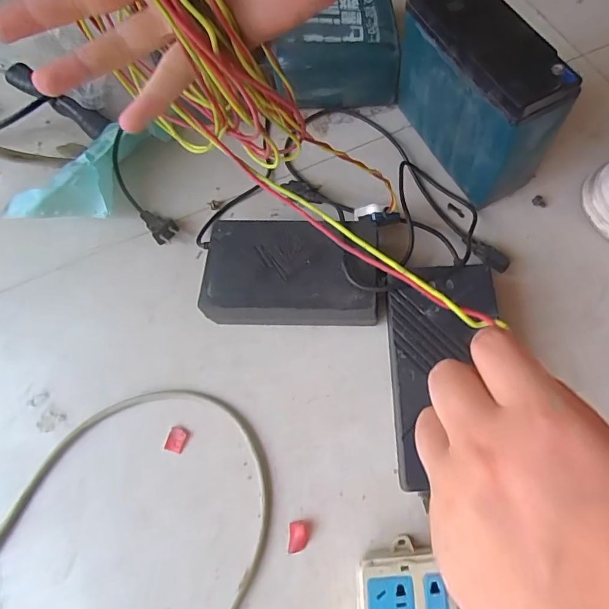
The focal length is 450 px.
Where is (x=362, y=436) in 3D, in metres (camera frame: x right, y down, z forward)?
(0.058, 0.114, 0.427)

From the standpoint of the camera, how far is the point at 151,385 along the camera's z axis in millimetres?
470

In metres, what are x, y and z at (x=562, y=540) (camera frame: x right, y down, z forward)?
(0.076, 0.067, 0.134)

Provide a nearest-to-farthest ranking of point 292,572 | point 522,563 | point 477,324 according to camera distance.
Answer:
point 522,563, point 477,324, point 292,572

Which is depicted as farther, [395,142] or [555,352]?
[395,142]

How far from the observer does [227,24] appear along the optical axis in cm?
19.9

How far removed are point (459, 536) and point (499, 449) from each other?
0.03 m

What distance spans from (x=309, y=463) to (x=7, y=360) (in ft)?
1.03

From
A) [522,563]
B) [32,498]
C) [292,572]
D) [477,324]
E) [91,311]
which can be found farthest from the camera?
[91,311]

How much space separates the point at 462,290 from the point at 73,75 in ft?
1.07

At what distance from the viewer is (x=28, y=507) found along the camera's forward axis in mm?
454

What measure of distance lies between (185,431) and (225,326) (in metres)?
0.10

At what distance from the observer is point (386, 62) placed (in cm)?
46.8

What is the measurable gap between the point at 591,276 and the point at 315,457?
0.33m

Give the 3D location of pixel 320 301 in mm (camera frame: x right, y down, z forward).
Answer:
(19, -7, 416)

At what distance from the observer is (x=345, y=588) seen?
0.40 meters

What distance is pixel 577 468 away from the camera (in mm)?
136

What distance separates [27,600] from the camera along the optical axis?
436 mm

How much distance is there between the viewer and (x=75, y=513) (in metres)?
0.45

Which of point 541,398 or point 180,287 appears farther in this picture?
point 180,287

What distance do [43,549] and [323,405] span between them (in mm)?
251

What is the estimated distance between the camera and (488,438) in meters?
0.15

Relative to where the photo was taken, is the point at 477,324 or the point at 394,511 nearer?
the point at 477,324
